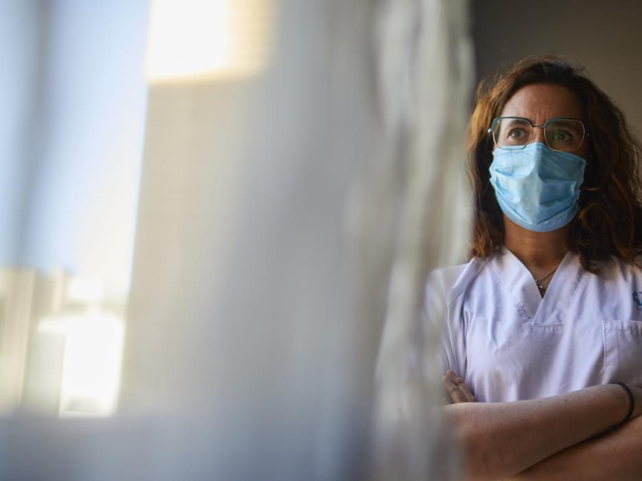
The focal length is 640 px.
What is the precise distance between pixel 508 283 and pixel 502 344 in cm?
13

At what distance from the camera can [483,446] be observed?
74 centimetres

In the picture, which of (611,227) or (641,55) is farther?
(641,55)

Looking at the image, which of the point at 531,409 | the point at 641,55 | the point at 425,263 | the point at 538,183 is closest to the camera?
the point at 425,263

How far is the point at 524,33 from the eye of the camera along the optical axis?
7.62ft

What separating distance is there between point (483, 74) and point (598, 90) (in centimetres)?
121

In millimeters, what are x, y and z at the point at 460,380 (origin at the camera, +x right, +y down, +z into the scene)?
(197, 196, 895)

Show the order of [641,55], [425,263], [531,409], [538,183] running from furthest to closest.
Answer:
[641,55]
[538,183]
[531,409]
[425,263]

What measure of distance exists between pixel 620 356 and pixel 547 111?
1.42 feet

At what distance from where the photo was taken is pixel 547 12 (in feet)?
7.62

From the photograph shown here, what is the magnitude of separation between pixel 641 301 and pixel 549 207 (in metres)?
0.20

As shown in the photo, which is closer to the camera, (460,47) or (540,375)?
(460,47)

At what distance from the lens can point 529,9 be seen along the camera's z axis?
7.67 ft

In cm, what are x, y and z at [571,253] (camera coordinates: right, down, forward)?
(41, 2, 103)

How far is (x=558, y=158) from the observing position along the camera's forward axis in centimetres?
104

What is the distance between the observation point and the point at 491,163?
1132mm

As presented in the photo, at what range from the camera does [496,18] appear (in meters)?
2.36

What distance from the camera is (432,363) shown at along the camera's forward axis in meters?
0.21

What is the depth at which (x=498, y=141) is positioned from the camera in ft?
3.63

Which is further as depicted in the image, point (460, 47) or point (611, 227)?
point (611, 227)

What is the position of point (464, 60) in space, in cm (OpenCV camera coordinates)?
(5, -7, 23)

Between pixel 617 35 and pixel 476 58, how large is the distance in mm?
498

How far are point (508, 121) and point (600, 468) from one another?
58cm
